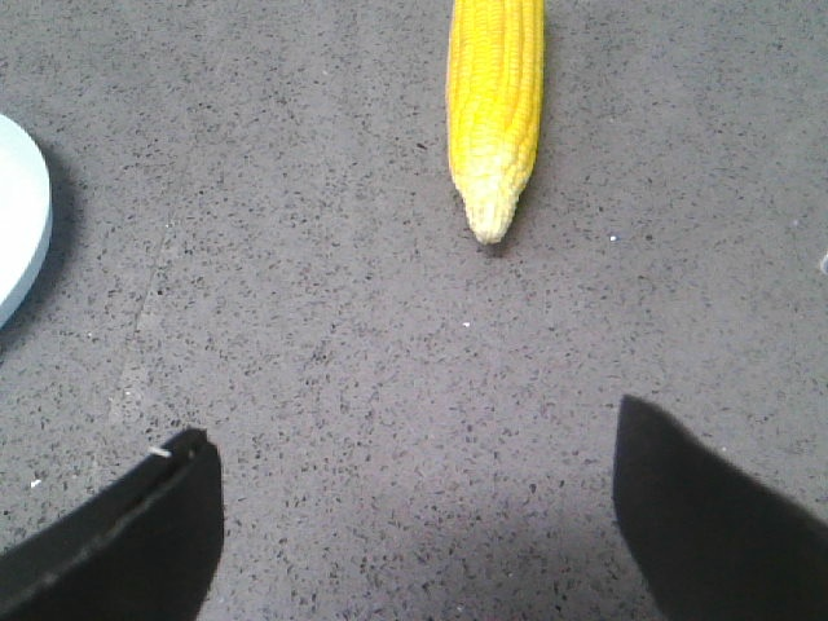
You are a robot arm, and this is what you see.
<question>Going 34 cm along the direction the fingers point: short of the plate at (23, 175) still? (yes/no)</question>
<answer>no</answer>
<question>How big is the sideways gap from the hand to the plate at (23, 175), and which way? Report lengths in centimeters. No need to be exact.</question>
<answer>From here, 20 cm to the left.</answer>
<question>For this frame, decide whether the end effector is aligned with the corn at (496, 45) to within 3.7 cm. (yes/no)</question>
<answer>no</answer>
<question>Advance the TCP 17 cm along its approach direction: would it remain short of the corn at (496, 45)? (yes/no)</question>
<answer>yes</answer>
